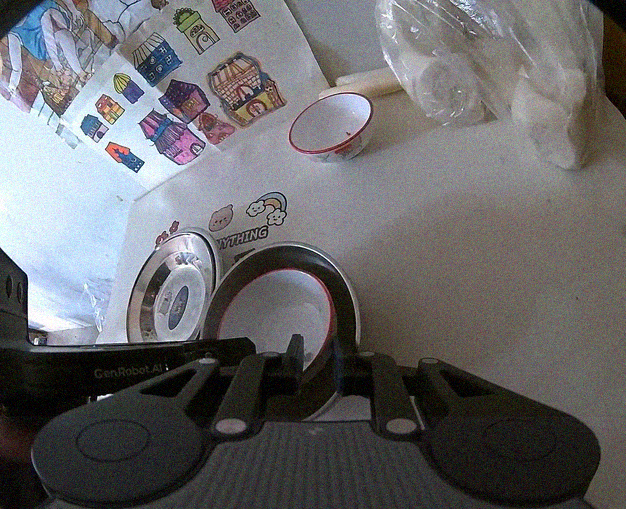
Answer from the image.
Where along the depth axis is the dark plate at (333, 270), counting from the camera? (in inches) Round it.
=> Its depth is about 6 inches.
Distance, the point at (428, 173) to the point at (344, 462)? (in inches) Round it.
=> Straight line: 9 inches.
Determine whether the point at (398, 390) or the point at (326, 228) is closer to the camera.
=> The point at (398, 390) is closer.
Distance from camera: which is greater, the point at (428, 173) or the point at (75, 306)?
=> The point at (75, 306) is more distant.
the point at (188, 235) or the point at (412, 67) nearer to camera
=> Should be the point at (412, 67).
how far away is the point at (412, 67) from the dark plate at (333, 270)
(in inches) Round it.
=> I'd say 7 inches.
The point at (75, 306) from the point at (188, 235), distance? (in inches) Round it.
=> approx 56 inches
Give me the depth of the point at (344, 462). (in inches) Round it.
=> It's about 2 inches away.
